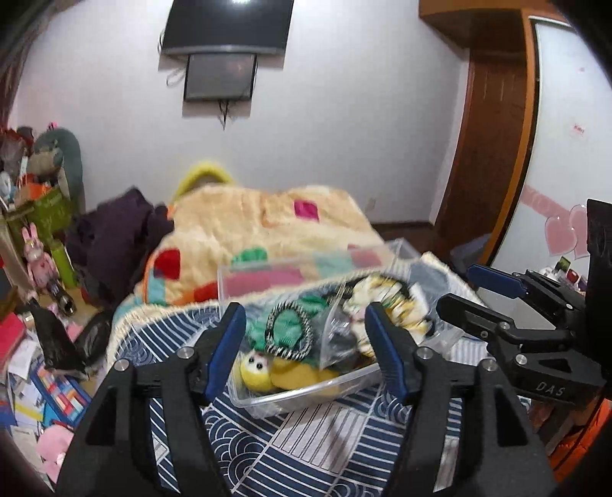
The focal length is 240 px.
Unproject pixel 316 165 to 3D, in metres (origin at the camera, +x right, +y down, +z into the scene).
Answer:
(0.066, -0.561, 1.547)

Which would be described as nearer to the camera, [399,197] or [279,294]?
[279,294]

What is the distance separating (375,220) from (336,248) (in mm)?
1502

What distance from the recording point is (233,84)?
40.07 inches

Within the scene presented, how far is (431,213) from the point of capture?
7.325 ft

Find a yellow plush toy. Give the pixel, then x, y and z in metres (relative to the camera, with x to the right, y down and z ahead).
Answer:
(256, 369), at (-0.046, 0.113, 0.192)

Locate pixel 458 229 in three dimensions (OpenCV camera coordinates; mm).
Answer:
(1478, -174, 1935)

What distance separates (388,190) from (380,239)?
1284 millimetres

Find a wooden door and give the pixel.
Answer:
(490, 153)

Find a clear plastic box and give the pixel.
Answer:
(306,393)

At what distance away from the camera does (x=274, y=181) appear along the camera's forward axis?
1.51 meters

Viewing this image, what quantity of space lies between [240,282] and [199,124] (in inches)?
50.13

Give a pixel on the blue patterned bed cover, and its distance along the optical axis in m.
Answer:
(306, 439), 0.166 m

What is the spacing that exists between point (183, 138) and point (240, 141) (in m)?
0.35

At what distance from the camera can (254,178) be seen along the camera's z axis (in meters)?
1.45

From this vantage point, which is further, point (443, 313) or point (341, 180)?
point (341, 180)

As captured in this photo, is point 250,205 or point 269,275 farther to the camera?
point 250,205

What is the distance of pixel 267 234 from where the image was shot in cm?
63.6

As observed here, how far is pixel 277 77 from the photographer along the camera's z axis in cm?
113.2

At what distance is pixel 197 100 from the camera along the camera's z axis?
1053mm

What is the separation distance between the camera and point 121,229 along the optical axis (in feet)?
1.52

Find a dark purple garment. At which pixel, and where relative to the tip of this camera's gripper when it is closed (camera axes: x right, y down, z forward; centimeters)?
(114, 229), offset (-49.9, -8.0, 33.1)
